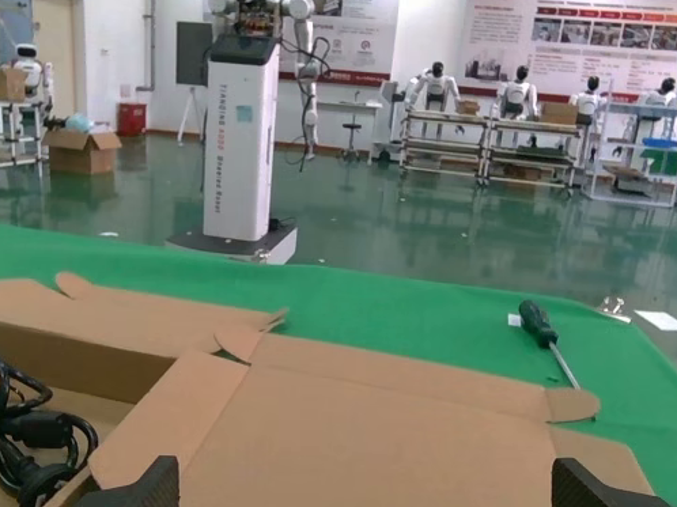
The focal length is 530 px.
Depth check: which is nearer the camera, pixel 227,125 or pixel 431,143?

Pixel 227,125.

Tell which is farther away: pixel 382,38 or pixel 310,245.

Pixel 382,38.

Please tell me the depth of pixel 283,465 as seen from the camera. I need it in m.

0.36 m.

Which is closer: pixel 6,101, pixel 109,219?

Pixel 109,219.

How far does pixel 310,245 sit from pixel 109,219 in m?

1.48 m.

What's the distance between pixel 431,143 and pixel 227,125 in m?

4.09 m.

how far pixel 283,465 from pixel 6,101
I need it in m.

5.35 m.

